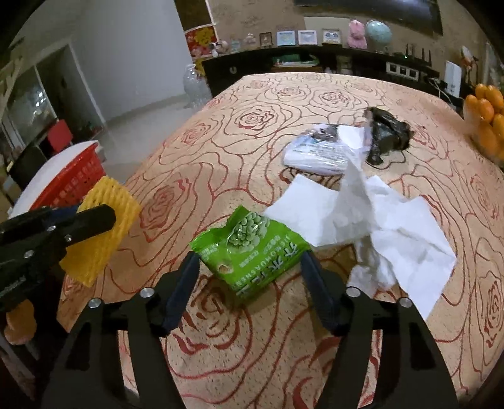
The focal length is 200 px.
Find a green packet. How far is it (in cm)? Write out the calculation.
Pixel: (249, 252)
Opposite edges: (217, 276), (278, 222)
Size in pixels = √((278 - 217)² + (276 - 222)²) = 81 px
Real size ≈ 5.0 cm
Distance = focal length · real size / size in pixels = 200 · 5.0 / 81 = 12.3 cm
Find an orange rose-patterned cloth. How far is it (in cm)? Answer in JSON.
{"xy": [266, 352], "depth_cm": 9.0}
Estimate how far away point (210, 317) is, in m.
0.110
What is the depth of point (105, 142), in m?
1.928
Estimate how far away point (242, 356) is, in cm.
9.0
